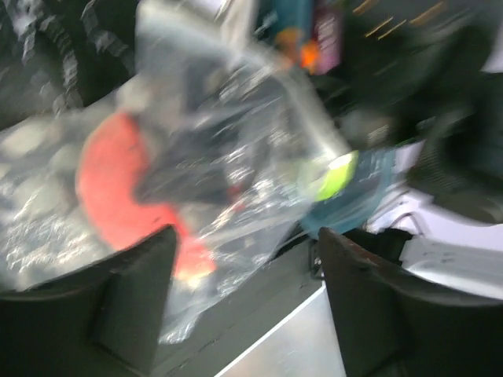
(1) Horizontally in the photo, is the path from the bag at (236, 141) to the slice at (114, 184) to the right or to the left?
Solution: left
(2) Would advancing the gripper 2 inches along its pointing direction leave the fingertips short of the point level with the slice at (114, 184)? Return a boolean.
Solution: true
